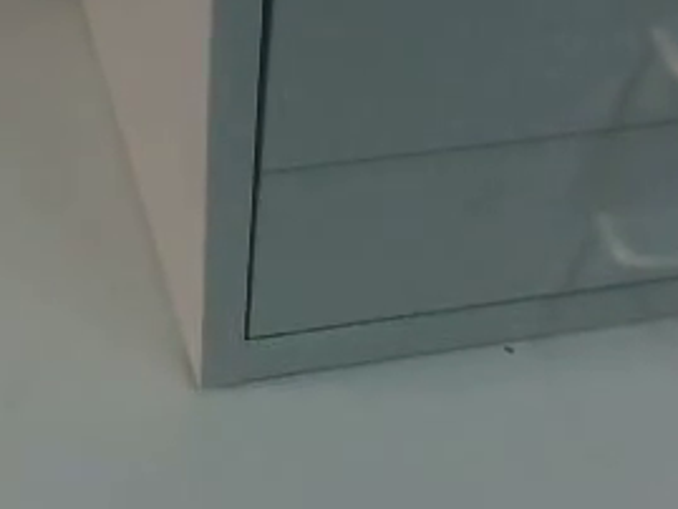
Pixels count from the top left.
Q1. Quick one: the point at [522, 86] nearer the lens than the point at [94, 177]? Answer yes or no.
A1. yes

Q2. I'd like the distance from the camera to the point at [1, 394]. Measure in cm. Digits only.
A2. 54.2

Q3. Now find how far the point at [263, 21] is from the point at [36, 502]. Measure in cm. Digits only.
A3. 18.0

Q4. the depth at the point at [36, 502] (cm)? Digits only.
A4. 50.7

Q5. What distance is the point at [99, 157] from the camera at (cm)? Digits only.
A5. 65.0

